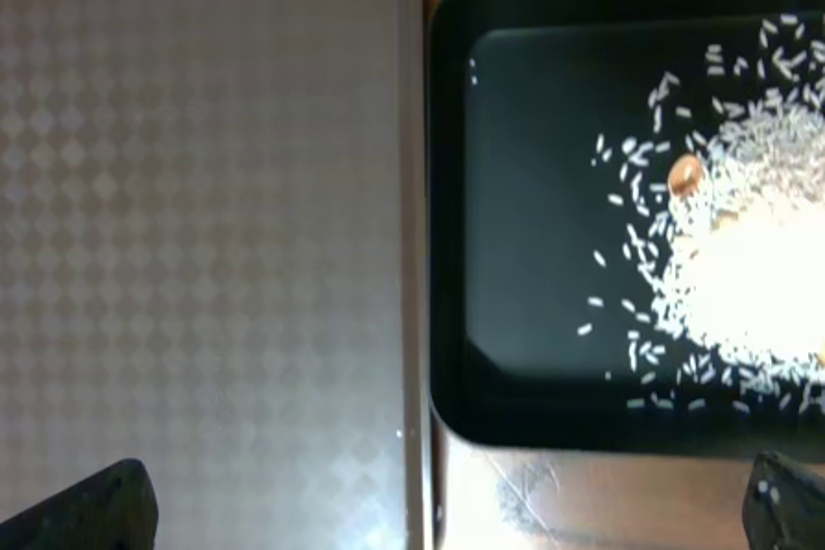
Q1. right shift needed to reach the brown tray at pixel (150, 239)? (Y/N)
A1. N

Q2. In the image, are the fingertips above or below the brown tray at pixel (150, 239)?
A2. below

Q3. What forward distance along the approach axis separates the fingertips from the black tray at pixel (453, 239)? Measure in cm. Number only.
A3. 18.2

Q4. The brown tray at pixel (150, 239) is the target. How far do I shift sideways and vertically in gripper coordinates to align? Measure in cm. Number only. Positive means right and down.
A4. -14.6, 3.0

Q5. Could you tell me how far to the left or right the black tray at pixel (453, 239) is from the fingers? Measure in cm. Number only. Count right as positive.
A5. 0.6

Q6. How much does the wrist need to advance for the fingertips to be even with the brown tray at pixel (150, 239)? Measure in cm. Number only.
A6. 21.1

